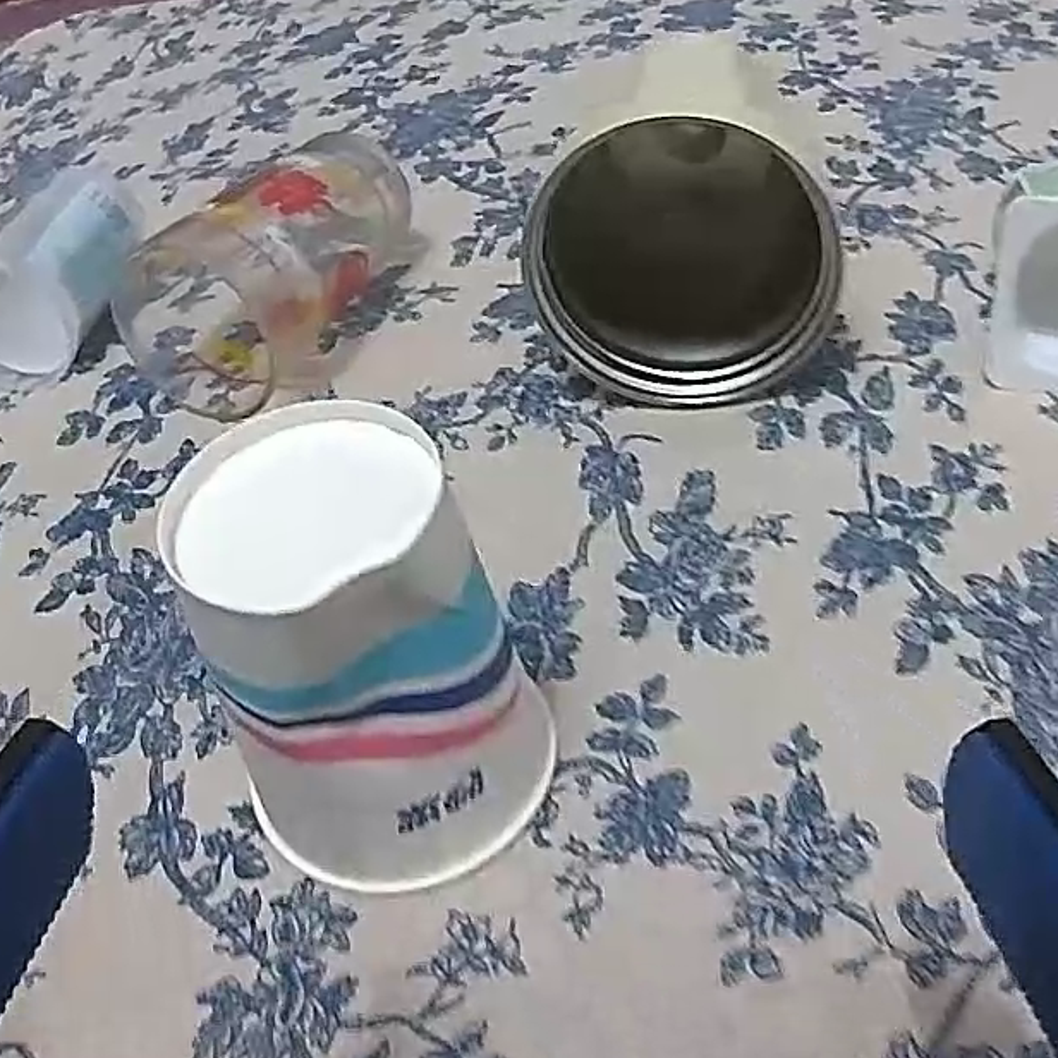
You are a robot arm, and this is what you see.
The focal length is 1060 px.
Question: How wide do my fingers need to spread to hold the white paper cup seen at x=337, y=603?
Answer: about 5.3 centimeters

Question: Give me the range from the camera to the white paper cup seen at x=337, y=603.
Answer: about 16.5 centimeters

